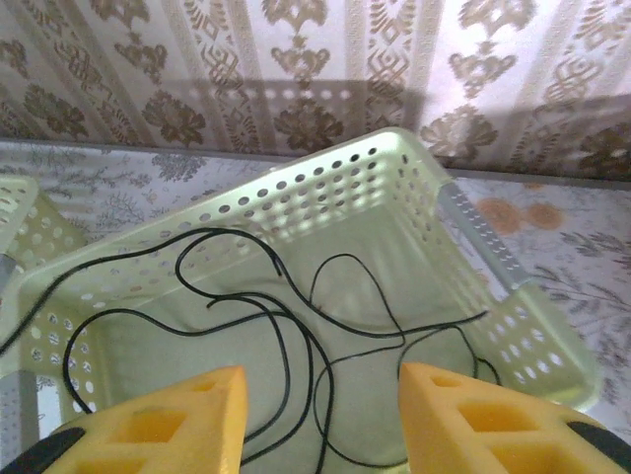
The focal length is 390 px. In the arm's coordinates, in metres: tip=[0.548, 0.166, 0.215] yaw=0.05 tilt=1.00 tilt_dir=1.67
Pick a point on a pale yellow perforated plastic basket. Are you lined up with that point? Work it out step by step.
Pale yellow perforated plastic basket: at (367, 197)
Going straight down, the gripper lands at: (343, 444)
Offset right in the image ≈ 0.029 m
Offset up in the image ≈ 0.189 m
Image right, in the arm's axes = (cos(yaw), sin(yaw)) = (cos(0.05), sin(0.05)) = (0.999, 0.050)
Image up, in the arm's axes = (-sin(yaw), cos(yaw)) = (-0.050, 0.999)
Move = offset right × image right + offset up × image up = 0.029 × (0.999, 0.050) + 0.189 × (-0.050, 0.999) = (0.020, 0.190) m
New position = tip + move = (0.548, 0.166) + (0.020, 0.190) = (0.568, 0.356) m
Distance to move = √(0.020² + 0.190²) = 0.191 m
Lined up (within 0.02 m)? 0.191 ≥ 0.02, so no
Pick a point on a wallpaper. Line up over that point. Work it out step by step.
Wallpaper: at (516, 86)
Going straight down, the gripper lands at: (343, 444)
Offset right in the image ≈ 0.151 m
Offset up in the image ≈ 0.243 m
Image right, in the arm's axes = (cos(yaw), sin(yaw)) = (cos(0.05), sin(0.05)) = (0.999, 0.050)
Image up, in the arm's axes = (-sin(yaw), cos(yaw)) = (-0.050, 0.999)
Move = offset right × image right + offset up × image up = 0.151 × (0.999, 0.050) + 0.243 × (-0.050, 0.999) = (0.139, 0.250) m
New position = tip + move = (0.548, 0.166) + (0.139, 0.250) = (0.687, 0.416) m
Distance to move = √(0.139² + 0.250²) = 0.286 m
Lined up before the move (within 0.02 m)? 0.286 ≥ 0.02, so no
